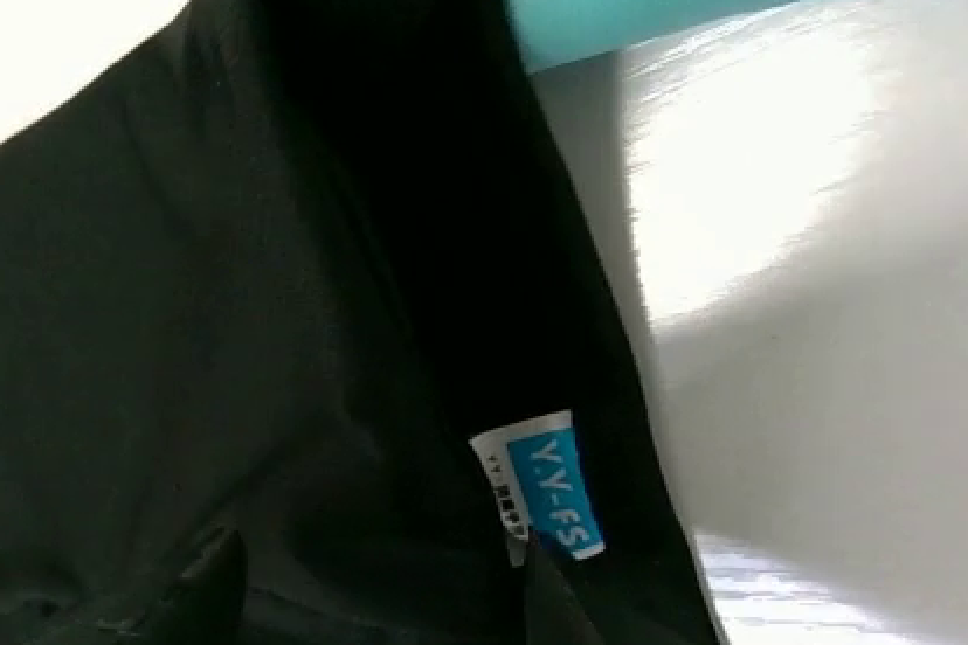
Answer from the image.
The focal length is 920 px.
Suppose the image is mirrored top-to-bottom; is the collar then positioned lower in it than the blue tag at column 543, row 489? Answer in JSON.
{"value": "yes"}
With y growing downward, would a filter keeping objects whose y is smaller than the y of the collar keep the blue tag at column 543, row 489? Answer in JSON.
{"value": "no"}
